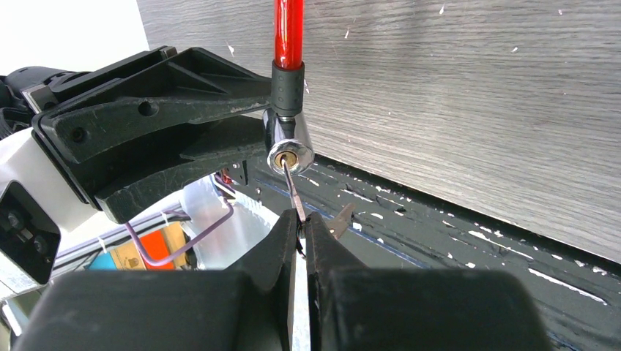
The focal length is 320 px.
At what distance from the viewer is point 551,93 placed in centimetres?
16.5

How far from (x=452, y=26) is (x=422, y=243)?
167 mm

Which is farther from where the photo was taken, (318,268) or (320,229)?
(320,229)

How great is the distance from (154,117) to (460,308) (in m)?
0.168

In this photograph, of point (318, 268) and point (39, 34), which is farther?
point (39, 34)

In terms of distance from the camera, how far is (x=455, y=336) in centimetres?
3.0

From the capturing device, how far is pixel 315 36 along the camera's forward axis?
10.87 inches

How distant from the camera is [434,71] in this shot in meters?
0.208

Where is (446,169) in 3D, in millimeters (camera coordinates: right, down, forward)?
(100, -7, 227)

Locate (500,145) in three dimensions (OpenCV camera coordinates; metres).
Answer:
(0.120, -0.021, 0.194)

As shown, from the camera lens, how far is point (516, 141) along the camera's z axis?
18.6 centimetres

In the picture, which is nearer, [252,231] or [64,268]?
[252,231]

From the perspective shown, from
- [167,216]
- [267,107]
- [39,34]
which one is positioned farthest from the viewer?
[167,216]

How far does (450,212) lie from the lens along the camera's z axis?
0.239m

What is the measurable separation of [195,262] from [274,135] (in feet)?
2.812

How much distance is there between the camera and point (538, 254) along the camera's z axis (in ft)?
0.652

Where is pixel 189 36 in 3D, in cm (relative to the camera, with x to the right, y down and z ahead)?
(-17.2, -21.0, 46.0)

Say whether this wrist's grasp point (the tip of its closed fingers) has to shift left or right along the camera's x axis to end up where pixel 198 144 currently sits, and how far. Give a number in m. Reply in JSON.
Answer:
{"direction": "left", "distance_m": 0.064}

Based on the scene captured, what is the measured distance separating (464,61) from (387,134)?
7.9 cm

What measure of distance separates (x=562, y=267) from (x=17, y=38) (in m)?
0.809

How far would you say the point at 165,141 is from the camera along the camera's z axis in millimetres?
198

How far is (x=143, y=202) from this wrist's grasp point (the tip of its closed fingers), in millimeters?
97

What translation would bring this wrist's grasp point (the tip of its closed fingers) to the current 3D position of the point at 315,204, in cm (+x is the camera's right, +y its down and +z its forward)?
(1.4, 1.1, 21.6)

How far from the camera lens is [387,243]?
0.299m

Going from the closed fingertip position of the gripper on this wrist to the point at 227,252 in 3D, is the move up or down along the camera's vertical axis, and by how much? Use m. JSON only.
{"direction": "down", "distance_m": 0.139}

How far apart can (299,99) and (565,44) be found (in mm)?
134

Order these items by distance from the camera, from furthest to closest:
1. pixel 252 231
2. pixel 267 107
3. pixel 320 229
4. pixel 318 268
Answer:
1. pixel 252 231
2. pixel 267 107
3. pixel 320 229
4. pixel 318 268
